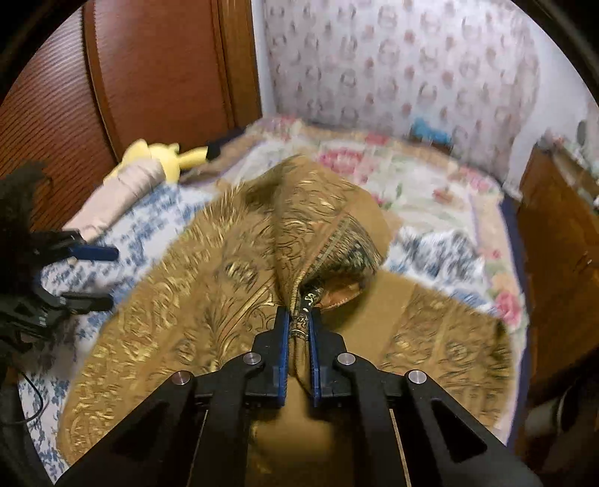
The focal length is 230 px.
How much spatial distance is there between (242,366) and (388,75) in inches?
76.06

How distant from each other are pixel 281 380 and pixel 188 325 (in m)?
0.117

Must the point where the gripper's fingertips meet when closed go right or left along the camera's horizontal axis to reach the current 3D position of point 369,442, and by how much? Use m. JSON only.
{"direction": "right", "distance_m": 0.017}

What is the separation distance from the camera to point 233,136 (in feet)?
3.545

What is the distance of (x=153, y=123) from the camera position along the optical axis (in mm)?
774

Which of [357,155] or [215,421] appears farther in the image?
[357,155]

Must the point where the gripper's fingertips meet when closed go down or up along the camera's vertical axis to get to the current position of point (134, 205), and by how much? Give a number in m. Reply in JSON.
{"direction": "up", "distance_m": 0.122}

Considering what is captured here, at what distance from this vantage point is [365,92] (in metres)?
1.427

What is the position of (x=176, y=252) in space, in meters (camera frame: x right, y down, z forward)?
(-0.117, -0.005, 0.204)

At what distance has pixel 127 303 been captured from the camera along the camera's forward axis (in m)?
0.166

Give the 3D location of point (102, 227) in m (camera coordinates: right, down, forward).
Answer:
(-0.311, -0.047, 0.274)

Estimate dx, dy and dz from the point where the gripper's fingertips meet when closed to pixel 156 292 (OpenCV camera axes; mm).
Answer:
(-125, -5, 48)

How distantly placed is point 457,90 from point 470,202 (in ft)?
3.578

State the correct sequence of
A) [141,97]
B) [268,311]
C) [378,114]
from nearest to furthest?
1. [268,311]
2. [141,97]
3. [378,114]

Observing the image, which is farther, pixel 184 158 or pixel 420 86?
pixel 420 86

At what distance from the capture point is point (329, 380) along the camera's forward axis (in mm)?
74

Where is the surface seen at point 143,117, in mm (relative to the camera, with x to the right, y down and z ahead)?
(-670, -608, 716)

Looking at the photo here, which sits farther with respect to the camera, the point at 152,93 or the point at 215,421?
the point at 152,93

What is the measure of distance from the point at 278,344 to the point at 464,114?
193.0 centimetres

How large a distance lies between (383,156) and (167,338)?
3.549 feet

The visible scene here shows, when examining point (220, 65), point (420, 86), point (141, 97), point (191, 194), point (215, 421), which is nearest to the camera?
point (215, 421)

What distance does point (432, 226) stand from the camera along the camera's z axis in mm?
641

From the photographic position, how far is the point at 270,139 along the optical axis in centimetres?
109.7

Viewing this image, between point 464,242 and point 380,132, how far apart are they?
4.829 feet

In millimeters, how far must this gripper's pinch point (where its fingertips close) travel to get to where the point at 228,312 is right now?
46

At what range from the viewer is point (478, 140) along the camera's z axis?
1.178 m

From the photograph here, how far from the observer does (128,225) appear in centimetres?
28.0
